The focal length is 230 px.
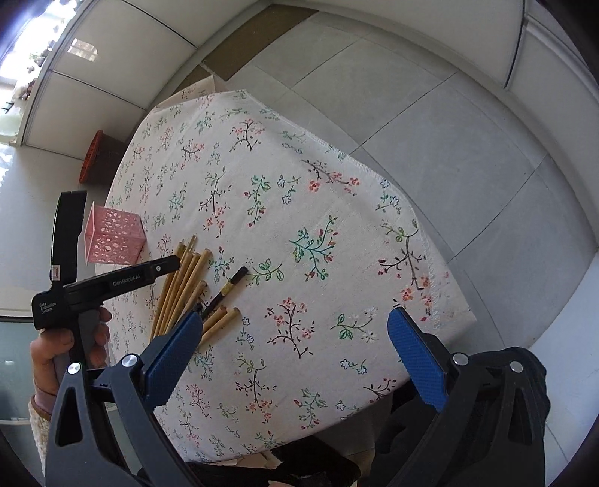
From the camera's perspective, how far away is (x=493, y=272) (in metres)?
0.315

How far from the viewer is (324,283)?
192 mm

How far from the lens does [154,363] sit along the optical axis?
0.216 feet

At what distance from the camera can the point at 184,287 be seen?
0.271 m

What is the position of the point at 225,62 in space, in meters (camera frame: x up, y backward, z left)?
(0.798, -0.726, 0.304)

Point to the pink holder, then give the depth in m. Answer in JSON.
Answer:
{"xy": [113, 235], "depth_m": 0.280}

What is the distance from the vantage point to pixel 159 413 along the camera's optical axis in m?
0.309

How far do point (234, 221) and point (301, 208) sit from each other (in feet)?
0.265

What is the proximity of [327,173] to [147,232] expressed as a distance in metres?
0.313

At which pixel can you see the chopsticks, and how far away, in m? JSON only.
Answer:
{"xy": [187, 284], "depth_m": 0.263}

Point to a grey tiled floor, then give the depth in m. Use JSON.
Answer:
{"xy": [430, 124], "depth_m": 0.384}

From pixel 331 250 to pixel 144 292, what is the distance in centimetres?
32.9

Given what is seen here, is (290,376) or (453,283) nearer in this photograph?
(453,283)

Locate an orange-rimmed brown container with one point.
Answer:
(99, 157)

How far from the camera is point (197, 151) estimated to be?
29.0 cm

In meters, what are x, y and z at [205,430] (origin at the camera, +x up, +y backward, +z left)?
(-0.282, -0.250, 0.138)

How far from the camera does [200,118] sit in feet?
0.984

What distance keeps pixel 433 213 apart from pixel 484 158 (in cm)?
17.9

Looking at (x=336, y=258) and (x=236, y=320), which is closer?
(x=336, y=258)

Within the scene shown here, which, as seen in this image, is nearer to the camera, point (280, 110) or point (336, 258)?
point (336, 258)

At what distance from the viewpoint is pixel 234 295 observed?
0.236 m
